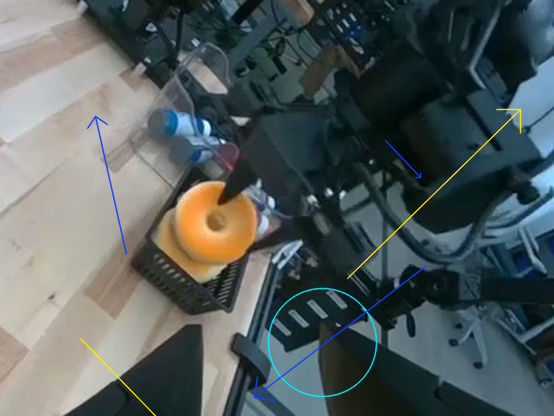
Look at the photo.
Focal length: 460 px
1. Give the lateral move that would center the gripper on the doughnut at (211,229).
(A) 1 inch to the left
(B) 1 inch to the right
A
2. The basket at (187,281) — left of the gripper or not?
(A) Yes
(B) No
A
